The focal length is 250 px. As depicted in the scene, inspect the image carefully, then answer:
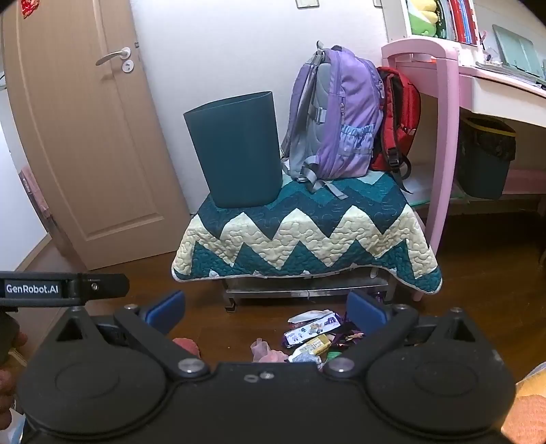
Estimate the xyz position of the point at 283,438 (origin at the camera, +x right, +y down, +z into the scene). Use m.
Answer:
(0.002, 0.038, 0.035)

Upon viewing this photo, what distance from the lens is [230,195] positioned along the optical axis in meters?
0.688

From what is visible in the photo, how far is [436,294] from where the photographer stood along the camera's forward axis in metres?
0.752

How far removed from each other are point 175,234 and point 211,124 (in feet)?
2.555

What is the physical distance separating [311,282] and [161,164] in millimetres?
786

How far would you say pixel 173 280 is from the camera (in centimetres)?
108.1

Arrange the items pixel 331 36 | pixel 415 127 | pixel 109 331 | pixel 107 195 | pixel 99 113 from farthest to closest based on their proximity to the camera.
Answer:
pixel 107 195
pixel 99 113
pixel 331 36
pixel 415 127
pixel 109 331

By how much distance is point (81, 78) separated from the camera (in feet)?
2.273

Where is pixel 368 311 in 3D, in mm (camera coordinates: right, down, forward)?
(43, 35, 102)

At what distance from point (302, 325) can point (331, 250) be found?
254 mm

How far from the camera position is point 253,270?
72.1cm

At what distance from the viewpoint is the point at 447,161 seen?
0.464 meters

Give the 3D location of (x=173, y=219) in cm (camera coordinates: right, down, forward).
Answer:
(-47.3, -6.2, 116.3)

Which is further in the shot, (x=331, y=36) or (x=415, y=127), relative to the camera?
(x=331, y=36)

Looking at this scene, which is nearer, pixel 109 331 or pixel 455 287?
pixel 109 331

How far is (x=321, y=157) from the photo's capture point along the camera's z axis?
26.95 inches

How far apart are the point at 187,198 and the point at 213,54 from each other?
70.3 centimetres

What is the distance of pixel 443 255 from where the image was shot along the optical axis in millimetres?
884

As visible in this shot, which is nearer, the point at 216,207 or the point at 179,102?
the point at 216,207

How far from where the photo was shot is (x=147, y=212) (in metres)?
1.118

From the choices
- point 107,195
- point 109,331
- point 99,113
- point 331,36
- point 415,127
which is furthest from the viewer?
point 107,195

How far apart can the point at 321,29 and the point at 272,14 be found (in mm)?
192

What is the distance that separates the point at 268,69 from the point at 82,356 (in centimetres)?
101.7
